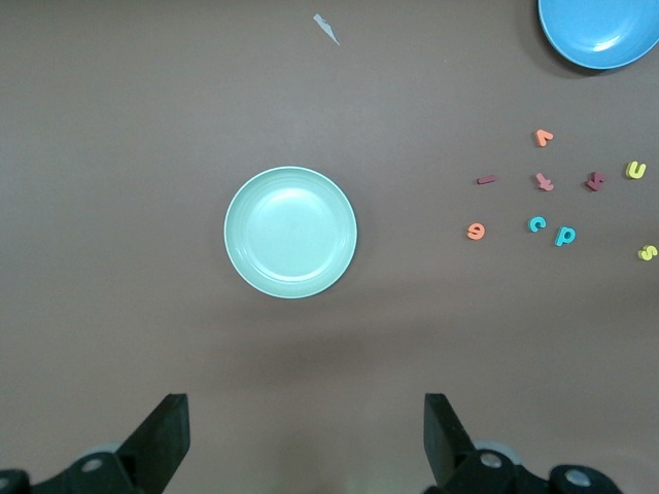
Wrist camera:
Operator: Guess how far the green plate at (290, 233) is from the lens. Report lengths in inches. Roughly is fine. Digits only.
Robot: 24
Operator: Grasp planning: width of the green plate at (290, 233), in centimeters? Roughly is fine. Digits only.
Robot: 20
